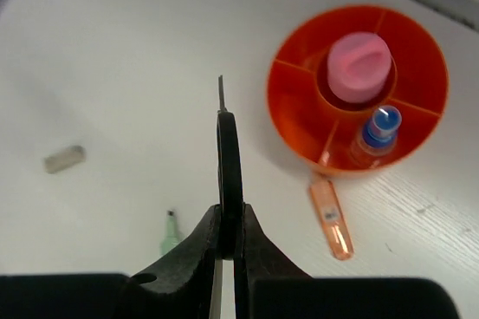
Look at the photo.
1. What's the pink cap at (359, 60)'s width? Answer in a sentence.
For the pink cap at (359, 60), the width is 41 mm.
